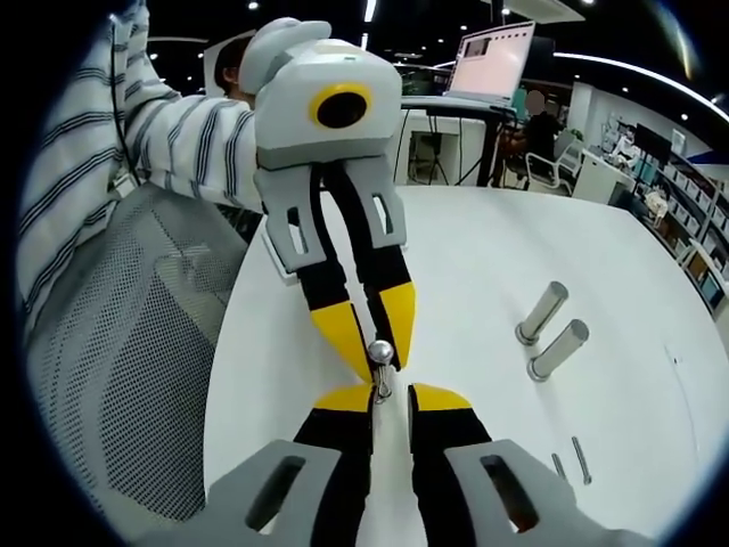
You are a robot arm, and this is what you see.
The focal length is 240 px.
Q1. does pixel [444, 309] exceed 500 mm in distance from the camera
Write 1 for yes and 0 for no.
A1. 0

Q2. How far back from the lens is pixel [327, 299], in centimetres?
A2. about 11.6 cm

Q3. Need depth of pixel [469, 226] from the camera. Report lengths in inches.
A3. about 13.0 in

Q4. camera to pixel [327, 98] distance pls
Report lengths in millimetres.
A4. about 78 mm

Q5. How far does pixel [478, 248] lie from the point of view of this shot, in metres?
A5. about 0.291 m

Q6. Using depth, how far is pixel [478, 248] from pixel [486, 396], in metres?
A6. about 0.190 m

